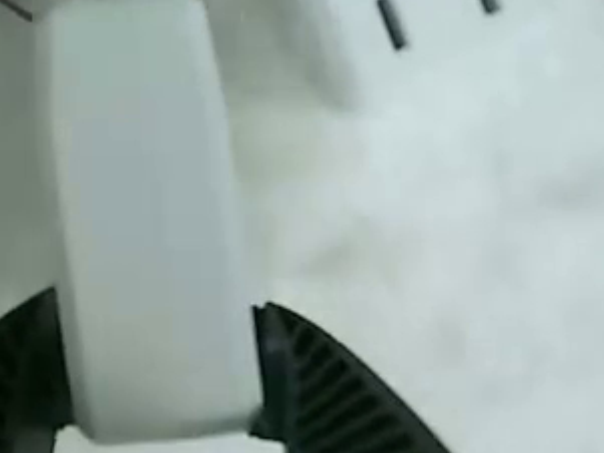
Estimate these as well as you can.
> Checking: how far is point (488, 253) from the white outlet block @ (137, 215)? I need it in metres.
Somewhere around 0.066 m.
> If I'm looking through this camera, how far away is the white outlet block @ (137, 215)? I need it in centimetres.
It's roughly 10.6 cm from the lens.
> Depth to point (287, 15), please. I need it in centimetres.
The camera is 13.8 cm from point (287, 15).
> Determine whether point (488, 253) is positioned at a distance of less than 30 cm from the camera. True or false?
true
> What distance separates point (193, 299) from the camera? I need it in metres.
About 0.107 m.
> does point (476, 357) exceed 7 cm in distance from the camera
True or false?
true
